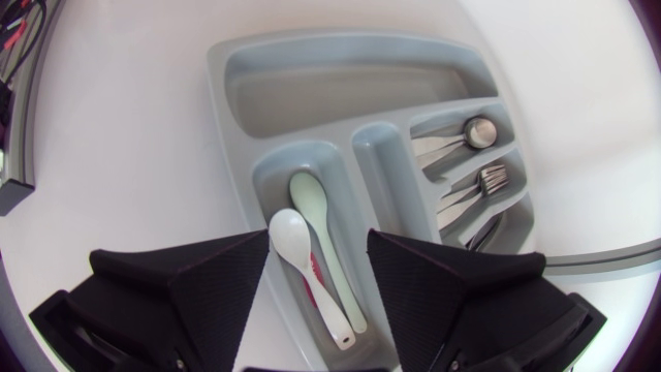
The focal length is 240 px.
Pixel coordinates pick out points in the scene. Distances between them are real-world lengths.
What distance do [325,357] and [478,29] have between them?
30.38 inches

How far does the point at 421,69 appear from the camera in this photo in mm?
264

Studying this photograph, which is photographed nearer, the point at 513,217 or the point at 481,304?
the point at 481,304

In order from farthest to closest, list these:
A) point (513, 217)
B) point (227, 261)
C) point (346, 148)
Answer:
point (513, 217)
point (346, 148)
point (227, 261)

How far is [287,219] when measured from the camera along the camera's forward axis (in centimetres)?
15.7

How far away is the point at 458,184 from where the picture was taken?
233 millimetres

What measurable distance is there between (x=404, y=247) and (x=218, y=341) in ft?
0.243

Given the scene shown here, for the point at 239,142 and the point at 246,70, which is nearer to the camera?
the point at 239,142

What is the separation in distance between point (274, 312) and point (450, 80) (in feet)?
1.183

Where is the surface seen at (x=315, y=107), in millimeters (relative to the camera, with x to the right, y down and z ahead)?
(-5, -56, 194)

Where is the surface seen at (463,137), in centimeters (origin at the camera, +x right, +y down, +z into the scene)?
(18.2, -4.6, 25.9)

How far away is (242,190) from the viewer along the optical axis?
12.7cm

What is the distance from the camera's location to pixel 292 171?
0.167 metres

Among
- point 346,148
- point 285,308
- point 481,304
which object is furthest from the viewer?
point 346,148

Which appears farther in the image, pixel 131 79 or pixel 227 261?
pixel 131 79

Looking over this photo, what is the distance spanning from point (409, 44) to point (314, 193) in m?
0.181

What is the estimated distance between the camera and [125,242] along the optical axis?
0.387 ft

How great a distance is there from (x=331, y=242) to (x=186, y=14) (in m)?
0.250

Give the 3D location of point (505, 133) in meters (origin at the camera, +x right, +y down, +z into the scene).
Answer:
(0.260, -0.057, 0.253)

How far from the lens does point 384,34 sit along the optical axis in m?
0.181

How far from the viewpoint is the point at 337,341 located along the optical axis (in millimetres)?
152

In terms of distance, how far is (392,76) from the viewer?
240 millimetres

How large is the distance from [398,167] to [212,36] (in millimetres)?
198
